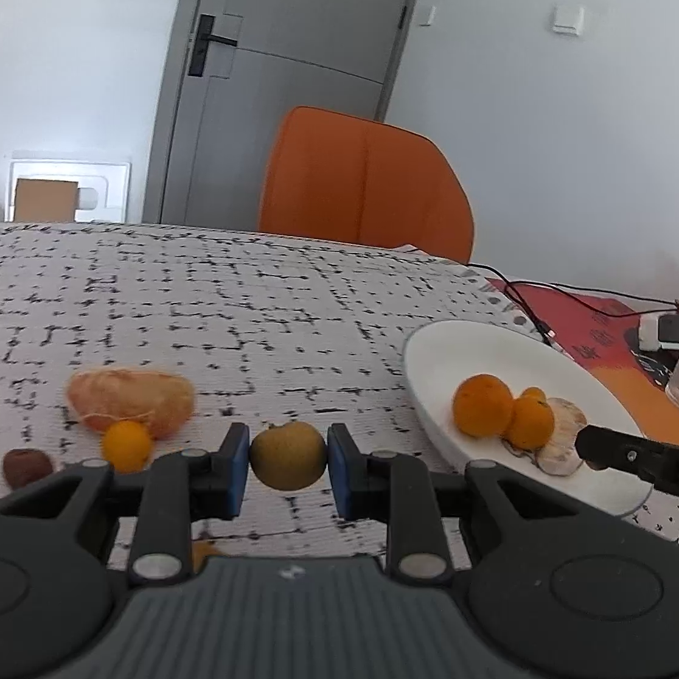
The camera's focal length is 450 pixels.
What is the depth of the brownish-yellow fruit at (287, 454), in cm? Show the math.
True size ≈ 2.0 cm
Edge pixels: (281, 425), (296, 489)
Size in pixels = √((296 − 281)² + (489 − 425)²) = 66 px
Distance from the camera = focal length × true size ÷ size in pixels = 450 × 2.0 ÷ 66 = 13.6 cm
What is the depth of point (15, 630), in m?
0.040
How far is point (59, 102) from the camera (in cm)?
131.0
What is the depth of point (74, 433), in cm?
21.3
